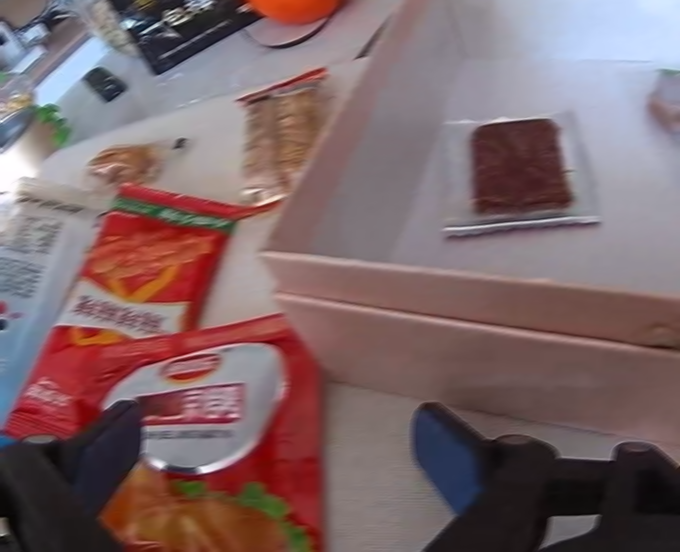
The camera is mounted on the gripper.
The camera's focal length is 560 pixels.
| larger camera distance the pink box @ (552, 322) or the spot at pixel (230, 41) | the spot at pixel (230, 41) |
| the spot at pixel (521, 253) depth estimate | 19.5 centimetres |
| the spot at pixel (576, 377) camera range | 12.4 centimetres |
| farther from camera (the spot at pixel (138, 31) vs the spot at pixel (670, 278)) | the spot at pixel (138, 31) |
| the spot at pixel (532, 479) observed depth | 8.1 centimetres |
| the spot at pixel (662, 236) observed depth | 17.7 centimetres |
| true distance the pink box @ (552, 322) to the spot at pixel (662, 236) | 9.8 centimetres |
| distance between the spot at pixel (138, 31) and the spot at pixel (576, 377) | 75.3 centimetres |
